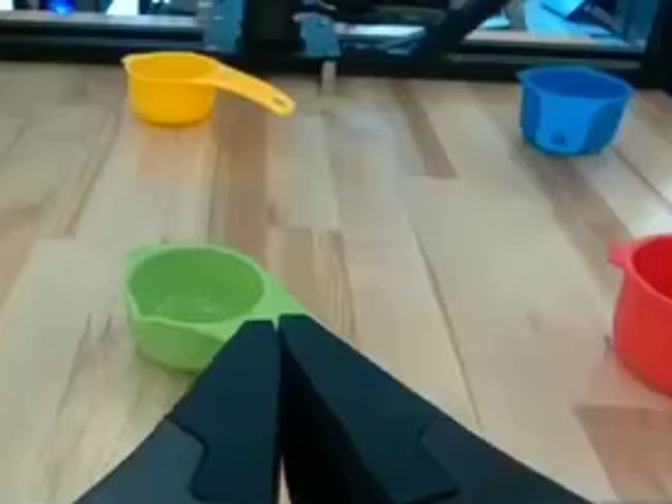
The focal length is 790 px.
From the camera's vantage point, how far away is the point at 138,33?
761mm

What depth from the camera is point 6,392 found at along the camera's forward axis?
33.0 centimetres

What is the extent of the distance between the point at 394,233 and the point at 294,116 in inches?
7.94

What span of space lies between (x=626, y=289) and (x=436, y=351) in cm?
9.1

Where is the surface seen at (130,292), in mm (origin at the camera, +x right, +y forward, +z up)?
(-94, 352, -18)

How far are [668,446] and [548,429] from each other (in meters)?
0.048

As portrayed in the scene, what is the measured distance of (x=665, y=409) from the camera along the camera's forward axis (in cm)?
38.3

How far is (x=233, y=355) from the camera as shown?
9.2 centimetres

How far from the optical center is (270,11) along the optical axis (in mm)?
708

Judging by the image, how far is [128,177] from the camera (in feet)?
1.744

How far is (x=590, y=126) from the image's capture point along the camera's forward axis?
600mm

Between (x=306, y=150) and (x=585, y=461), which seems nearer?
(x=585, y=461)

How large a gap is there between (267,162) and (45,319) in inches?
9.43

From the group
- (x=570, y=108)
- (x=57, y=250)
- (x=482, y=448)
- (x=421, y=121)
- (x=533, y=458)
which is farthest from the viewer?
(x=421, y=121)

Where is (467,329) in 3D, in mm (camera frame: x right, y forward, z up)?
(64, 422, -39)

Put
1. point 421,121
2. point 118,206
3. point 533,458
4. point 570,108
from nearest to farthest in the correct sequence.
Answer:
1. point 533,458
2. point 118,206
3. point 570,108
4. point 421,121

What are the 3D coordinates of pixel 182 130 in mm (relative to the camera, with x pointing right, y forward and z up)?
(-123, 614, 96)

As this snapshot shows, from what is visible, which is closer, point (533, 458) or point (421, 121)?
point (533, 458)

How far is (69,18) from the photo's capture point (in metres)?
0.772

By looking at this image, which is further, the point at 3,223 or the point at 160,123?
the point at 160,123

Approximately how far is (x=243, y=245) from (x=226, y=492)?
0.411 m

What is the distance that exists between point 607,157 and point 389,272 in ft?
0.868

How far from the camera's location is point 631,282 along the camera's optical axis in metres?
0.390
